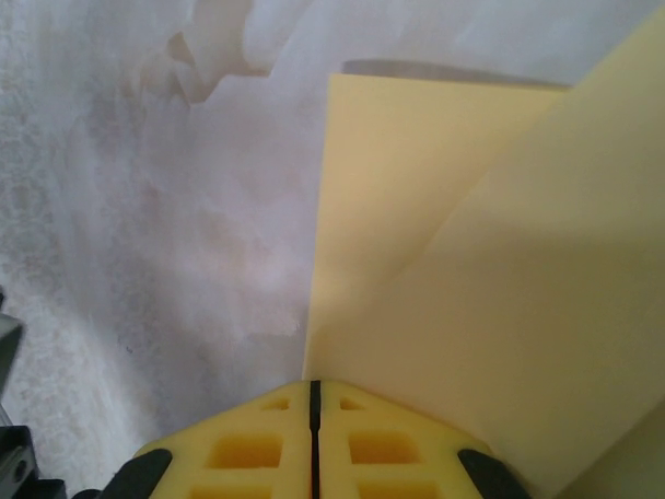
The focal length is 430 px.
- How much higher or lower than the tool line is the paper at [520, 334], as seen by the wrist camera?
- up 0.034 meters
